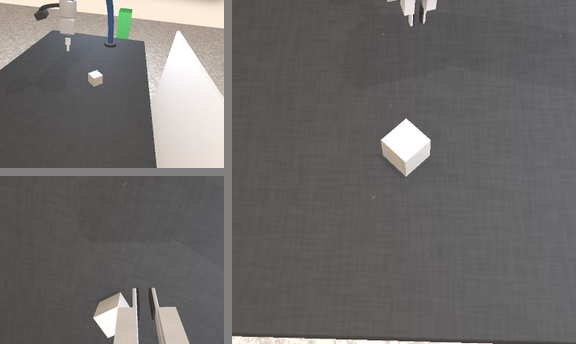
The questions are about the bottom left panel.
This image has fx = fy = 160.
* **measured fingertip distance to the block:** 16 centimeters.
